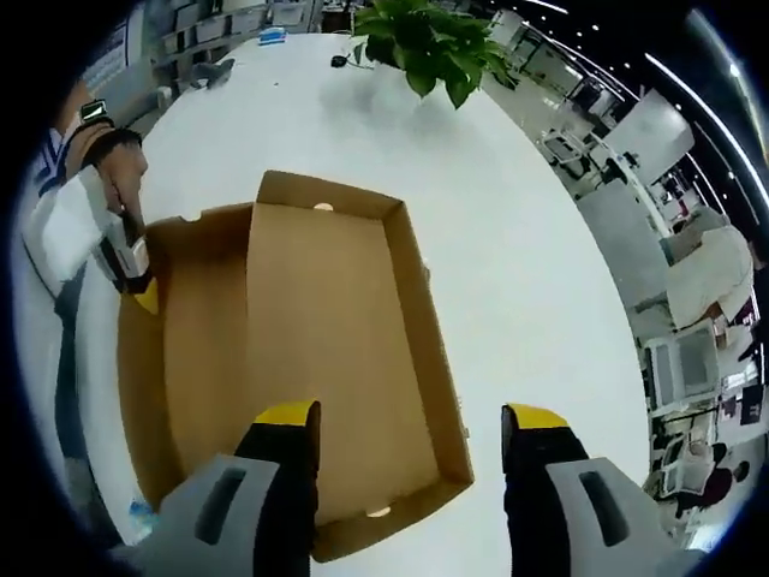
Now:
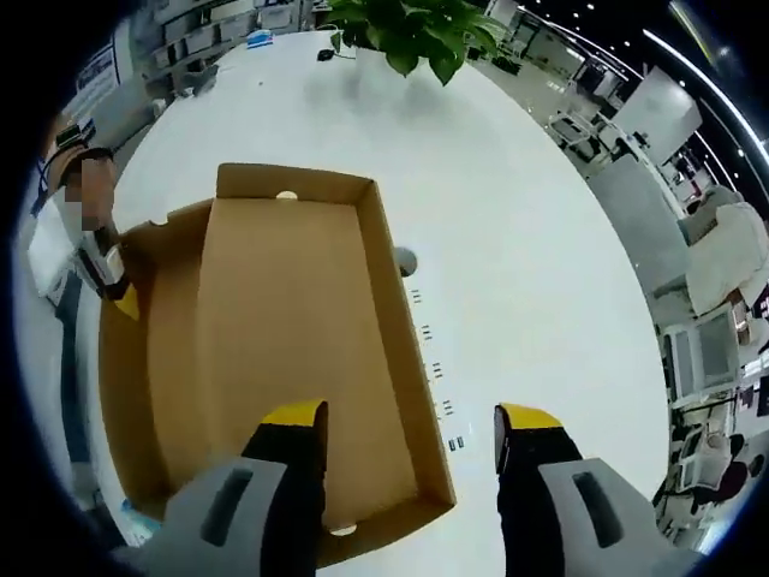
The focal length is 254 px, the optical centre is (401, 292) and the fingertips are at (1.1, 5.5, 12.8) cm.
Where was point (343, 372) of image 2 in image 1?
[372, 371]
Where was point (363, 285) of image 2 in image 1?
[392, 295]
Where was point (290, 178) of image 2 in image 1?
[328, 191]
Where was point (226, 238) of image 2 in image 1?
[268, 243]
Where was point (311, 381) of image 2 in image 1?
[343, 380]
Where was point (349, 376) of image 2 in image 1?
[377, 375]
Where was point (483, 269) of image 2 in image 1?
[485, 283]
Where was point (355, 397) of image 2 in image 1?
[382, 393]
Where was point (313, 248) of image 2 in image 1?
[348, 258]
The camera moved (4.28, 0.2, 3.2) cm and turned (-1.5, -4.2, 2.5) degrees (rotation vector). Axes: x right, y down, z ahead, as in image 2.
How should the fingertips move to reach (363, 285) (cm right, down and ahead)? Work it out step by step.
In image 1: (392, 295)
Lens distortion: small
Without the rotation = (392, 295) rotated by (1.5, 4.2, -2.5) degrees = (411, 288)
Parallax in x = 411 - 363 = 48 px
Pixels from centre = 411 - 401 = 10 px
Depth = (focal length * move right - pixels from centre * move ahead) / parallax = (254 * 4.28 - 10 * 3.2) / 48 = (1087.12 - 32) / 48 = 1055.12 / 48 = 22.0 cm
Right of the camera = (x - centre x) * depth / focal length = (363 - 401) * 22.0 / 254 = -3.3 cm
Down from the camera = (y - centre y) * depth / focal length = (285 - 292) * 22.0 / 254 = -0.6 cm
Offset = (right, down, depth) - fingertips = (-3.3, -0.6, 22.0) - (1.1, 5.5, 12.8) = (-4.4, -6.1, 9.2) cm
Would the fingertips close on that exact spot? no
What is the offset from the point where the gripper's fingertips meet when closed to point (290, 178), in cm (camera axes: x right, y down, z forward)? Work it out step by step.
In image 1: (328, 191)
Lens distortion: too large to triangulate
Estimated depth ~ 19.5 cm
Right of the camera ~ -10.0 cm
Down from the camera ~ -10.2 cm
Offset = (right, down, depth) - fingertips = (-10.0, -10.2, 19.5) - (1.1, 5.5, 12.8) = (-11.1, -15.7, 6.7) cm
Would the fingertips close on that exact spot? no
